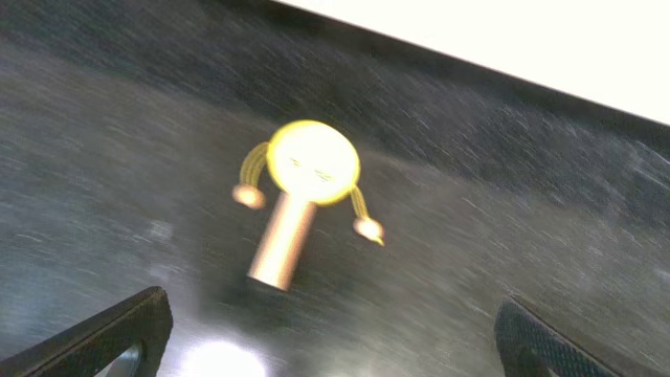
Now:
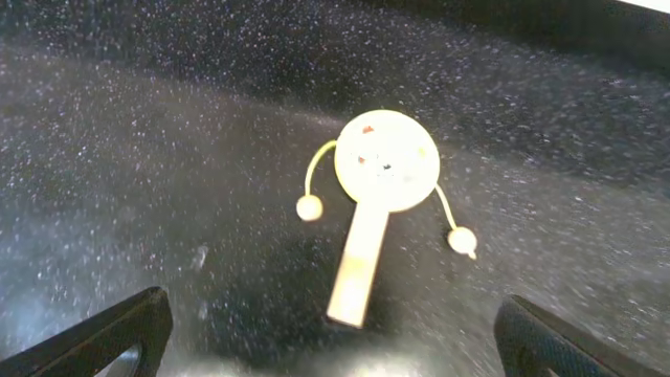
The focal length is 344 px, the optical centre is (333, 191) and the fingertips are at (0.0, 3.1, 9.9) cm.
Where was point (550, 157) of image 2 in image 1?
[449, 167]
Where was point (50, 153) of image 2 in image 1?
[42, 141]
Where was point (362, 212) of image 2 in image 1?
[290, 201]
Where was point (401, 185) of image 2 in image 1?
[324, 183]
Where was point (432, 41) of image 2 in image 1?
[363, 70]
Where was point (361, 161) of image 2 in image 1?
[293, 162]
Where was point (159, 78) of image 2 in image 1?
[138, 86]
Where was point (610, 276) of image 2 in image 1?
[487, 264]
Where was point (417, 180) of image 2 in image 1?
[338, 181]
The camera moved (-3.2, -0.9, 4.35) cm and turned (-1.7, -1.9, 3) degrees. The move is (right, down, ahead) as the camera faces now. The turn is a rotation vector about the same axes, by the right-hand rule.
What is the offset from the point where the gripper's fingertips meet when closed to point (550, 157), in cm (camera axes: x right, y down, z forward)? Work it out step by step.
Same point in image 1: (449, 167)
Lens distortion: small
Corrected for the turn = (449, 167) rotated by (1.7, 1.9, -3) degrees = (460, 150)
Disparity in x = 460 - 550 = -90 px
Pixels from centre = 460 - 333 = 127 px
Depth = (focal length * move right - pixels from centre * move ahead) / disparity = (344 * (-3.2) - 127 * 4.35) / (-90) = (-1100.8 - 552.45) / (-90) = -1653.25 / (-90) = 18.4 cm
Right of the camera ≈ 11.8 cm
Down from the camera ≈ -1.8 cm
Offset = (right, down, depth) - fingertips = (11.8, -1.8, 18.4) - (0.0, 3.1, 9.9) = (11.8, -4.9, 8.5) cm
Would the fingertips close on that exact spot? no
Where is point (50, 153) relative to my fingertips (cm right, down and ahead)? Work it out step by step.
Same point in image 1: (42, 141)
Lens distortion: small
Corrected for the turn = (42, 141) rotated by (1.7, 1.9, -3) degrees = (58, 147)
Disparity in x = 58 - 50 = 8 px, too small to triangulate
Depth ≈ 16.0 cm
Right of the camera = (x - centre x) * depth / focal length = (50 - 333) * 16.0 / 344 = -13.2 cm
Down from the camera = (y - centre y) * depth / focal length = (153 - 191) * 16.0 / 344 = -1.8 cm
Offset = (right, down, depth) - fingertips = (-13.2, -1.8, 16.0) - (0.0, 3.1, 9.9) = (-13.2, -4.9, 6.1) cm
Would the fingertips close on that exact spot? no
